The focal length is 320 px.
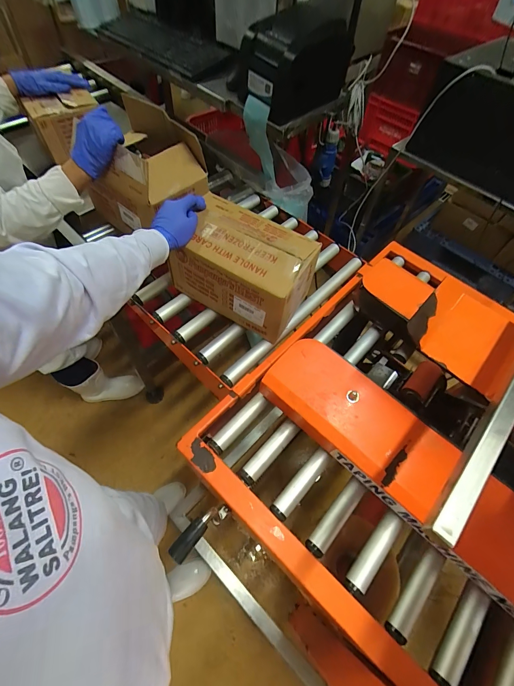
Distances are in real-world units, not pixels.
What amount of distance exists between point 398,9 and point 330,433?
152.6 cm

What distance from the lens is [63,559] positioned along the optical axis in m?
0.194

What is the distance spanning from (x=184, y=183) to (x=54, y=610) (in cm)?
70.4

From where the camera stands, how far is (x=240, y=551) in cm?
115.1

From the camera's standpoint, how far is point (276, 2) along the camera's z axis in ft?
2.744

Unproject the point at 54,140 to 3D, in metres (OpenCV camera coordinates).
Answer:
(-0.527, -0.525, 0.823)

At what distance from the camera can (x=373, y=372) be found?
2.179ft

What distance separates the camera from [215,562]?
100.3 centimetres

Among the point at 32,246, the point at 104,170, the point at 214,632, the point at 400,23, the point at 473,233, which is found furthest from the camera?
the point at 473,233

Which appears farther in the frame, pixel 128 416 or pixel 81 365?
pixel 128 416

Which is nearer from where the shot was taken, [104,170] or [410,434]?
[410,434]

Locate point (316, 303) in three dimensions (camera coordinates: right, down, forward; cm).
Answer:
(13.9, -9.2, 74.4)

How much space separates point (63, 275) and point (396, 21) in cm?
155.8

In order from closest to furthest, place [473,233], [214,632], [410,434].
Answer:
[410,434]
[214,632]
[473,233]

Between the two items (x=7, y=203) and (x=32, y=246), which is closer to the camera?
(x=32, y=246)

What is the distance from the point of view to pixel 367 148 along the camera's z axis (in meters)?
2.025

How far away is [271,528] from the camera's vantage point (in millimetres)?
507

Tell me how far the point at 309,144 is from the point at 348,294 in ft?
2.258

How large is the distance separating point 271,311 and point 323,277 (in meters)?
0.320

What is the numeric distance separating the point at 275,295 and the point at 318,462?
0.994 feet

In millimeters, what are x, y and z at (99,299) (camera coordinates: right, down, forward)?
(-197, -54, 396)

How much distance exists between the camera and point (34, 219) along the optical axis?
0.623 metres

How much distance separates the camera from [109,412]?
54.53 inches
